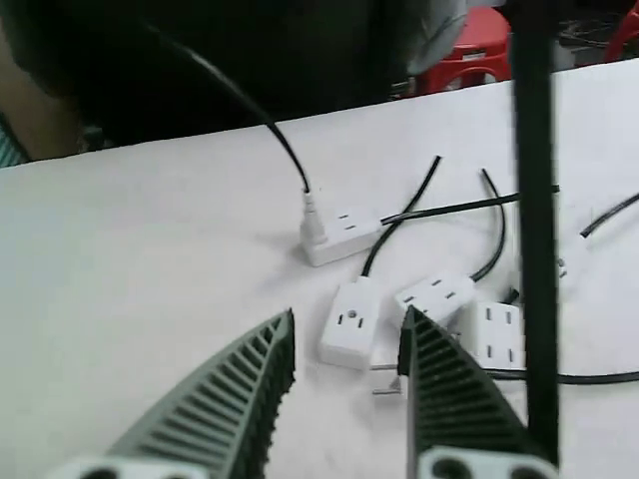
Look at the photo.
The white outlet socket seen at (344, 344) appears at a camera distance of 24cm.
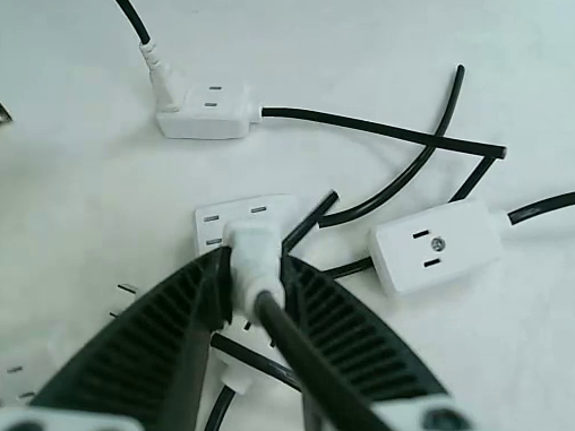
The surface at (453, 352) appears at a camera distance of 21cm.
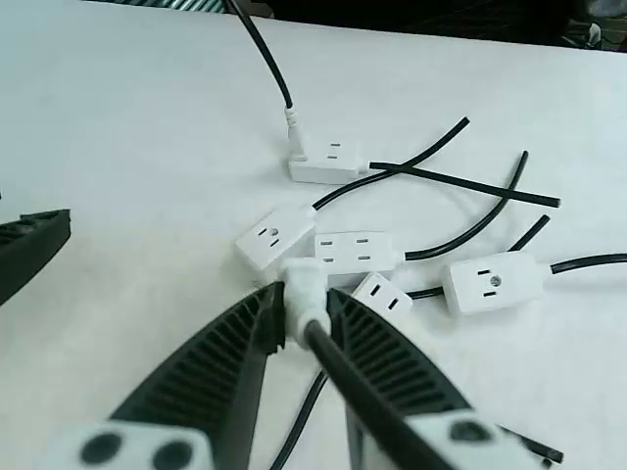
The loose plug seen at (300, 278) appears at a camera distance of 13cm.
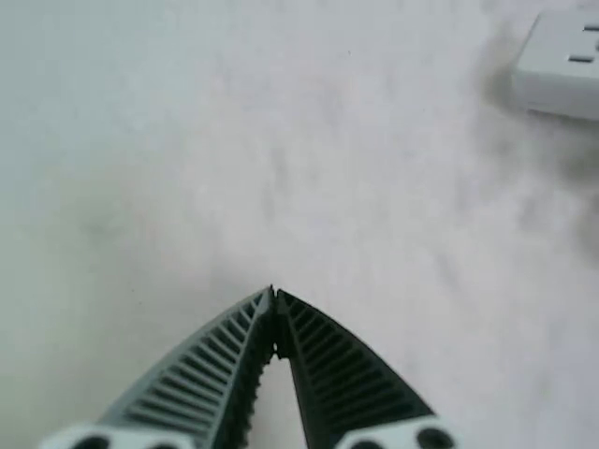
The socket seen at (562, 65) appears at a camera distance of 12cm.
